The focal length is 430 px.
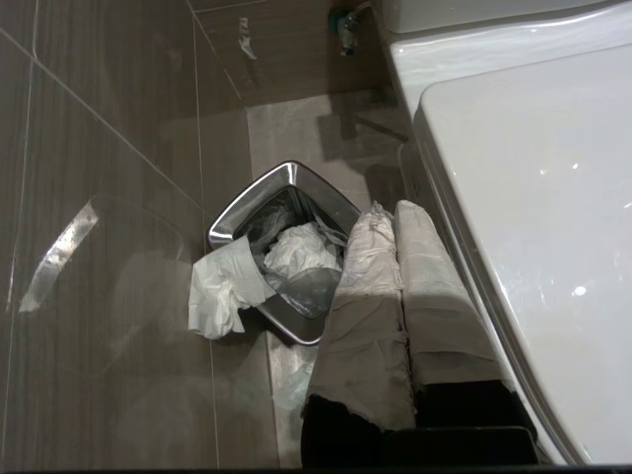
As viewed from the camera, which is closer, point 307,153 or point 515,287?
point 515,287

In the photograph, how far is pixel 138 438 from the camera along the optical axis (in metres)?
0.367

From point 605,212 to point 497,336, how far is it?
0.474ft

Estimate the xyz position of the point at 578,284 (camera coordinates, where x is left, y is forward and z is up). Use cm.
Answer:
(-22.0, 34.0, -4.0)

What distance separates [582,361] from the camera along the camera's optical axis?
323 millimetres

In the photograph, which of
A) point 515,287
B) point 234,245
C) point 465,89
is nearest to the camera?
point 515,287

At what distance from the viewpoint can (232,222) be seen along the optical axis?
59.2 cm

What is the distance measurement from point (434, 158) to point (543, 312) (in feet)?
0.563

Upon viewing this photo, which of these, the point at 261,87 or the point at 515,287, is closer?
the point at 515,287

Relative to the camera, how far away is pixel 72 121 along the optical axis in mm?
357

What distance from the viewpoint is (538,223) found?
36.0 centimetres

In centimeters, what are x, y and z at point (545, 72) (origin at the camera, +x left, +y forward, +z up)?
(-22.5, 40.2, 16.1)

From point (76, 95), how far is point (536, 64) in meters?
0.420

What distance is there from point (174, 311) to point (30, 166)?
22.2 centimetres

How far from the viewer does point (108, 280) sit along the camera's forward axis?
0.368m

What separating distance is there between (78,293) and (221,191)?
1.358 ft

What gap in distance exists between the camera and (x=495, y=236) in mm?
365

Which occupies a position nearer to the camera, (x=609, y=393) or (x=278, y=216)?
(x=609, y=393)

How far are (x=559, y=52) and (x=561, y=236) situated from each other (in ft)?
0.735

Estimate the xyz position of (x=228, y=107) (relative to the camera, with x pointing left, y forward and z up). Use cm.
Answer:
(17.3, 86.3, 25.5)

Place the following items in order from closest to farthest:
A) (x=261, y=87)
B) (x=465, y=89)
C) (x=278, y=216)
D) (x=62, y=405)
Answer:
(x=62, y=405) < (x=465, y=89) < (x=278, y=216) < (x=261, y=87)

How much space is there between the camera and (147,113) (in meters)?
0.498

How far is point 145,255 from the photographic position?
436mm
